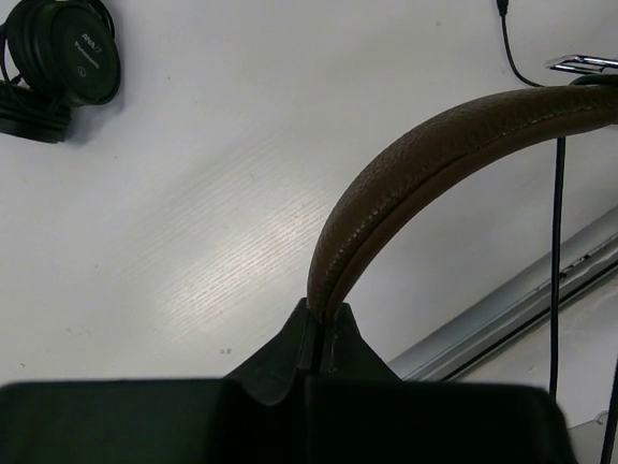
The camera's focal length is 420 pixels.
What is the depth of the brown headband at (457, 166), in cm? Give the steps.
True size ≈ 9.0 cm
Edge pixels: (311, 264), (579, 85)
Size in the image = √((579 - 311)² + (264 - 85)²) = 322 px
Distance from the camera = focal length × true size / size in the image = 420 × 9.0 / 322 = 11.7 cm
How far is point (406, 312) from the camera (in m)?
0.338
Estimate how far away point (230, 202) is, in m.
0.335
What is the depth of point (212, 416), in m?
0.035
